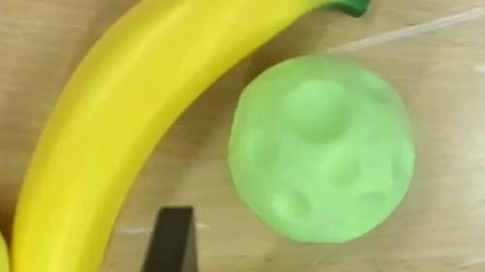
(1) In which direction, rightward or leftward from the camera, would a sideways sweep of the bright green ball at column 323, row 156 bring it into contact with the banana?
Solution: Leftward.
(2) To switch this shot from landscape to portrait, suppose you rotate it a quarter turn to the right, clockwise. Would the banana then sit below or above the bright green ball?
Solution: Above.
